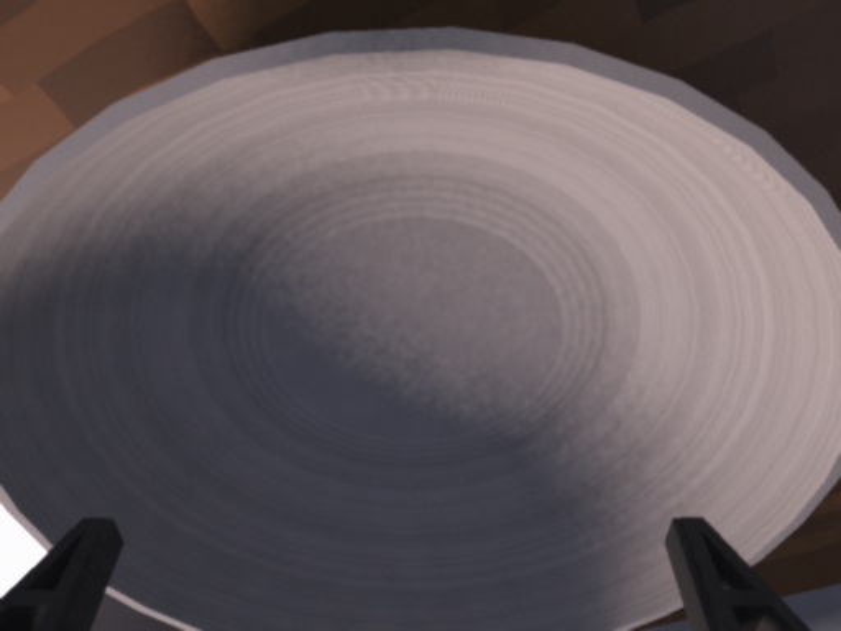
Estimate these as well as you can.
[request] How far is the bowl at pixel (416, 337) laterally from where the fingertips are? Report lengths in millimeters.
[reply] 4 mm right
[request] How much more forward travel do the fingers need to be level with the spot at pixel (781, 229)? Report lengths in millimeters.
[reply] 34 mm
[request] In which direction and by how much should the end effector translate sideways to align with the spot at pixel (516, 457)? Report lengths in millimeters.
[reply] 35 mm right
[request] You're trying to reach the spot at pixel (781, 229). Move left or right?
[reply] right
